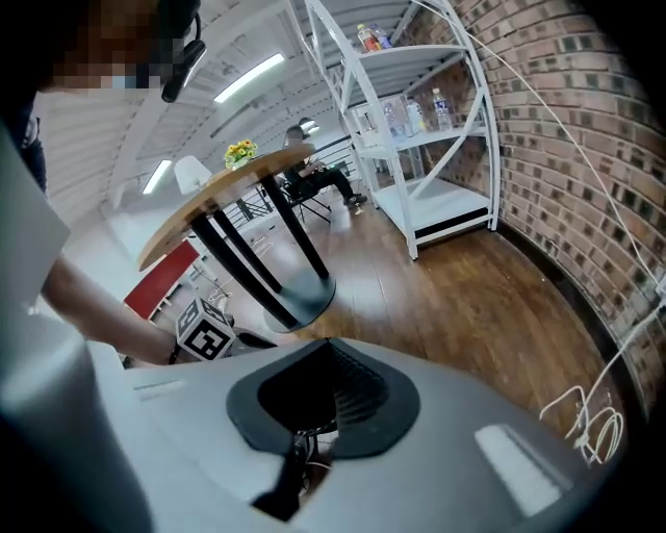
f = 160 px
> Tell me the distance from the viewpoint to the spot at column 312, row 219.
2.038 metres
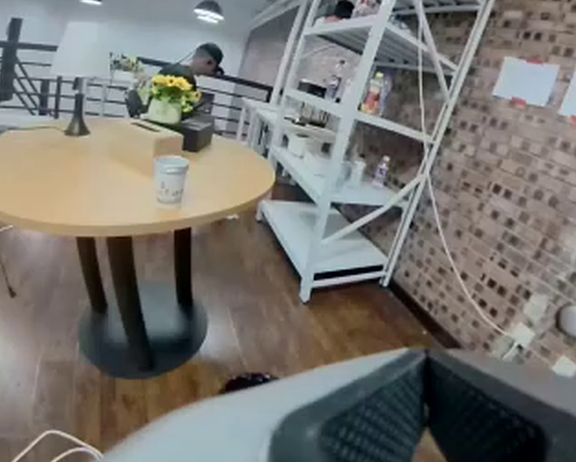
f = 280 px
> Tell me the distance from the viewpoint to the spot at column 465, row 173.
1.090 metres
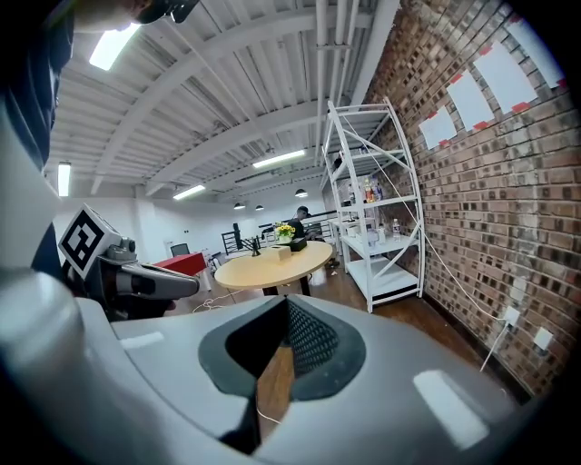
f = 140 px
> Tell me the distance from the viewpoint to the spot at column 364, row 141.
0.883 metres
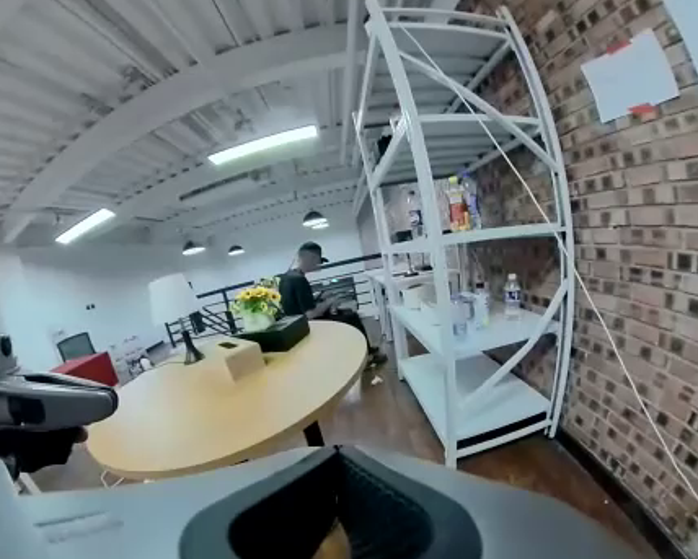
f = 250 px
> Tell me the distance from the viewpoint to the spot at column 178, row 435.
0.366 metres
